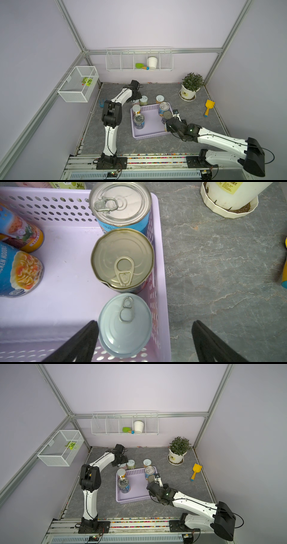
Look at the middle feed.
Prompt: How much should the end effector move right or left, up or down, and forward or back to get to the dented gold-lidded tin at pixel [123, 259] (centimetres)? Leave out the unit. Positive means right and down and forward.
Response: (-2.6, -4.4, 4.9)

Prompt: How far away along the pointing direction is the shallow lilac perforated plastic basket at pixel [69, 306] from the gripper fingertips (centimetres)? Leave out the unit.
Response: 8.1

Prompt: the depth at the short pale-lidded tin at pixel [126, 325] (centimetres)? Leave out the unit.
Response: 13.7

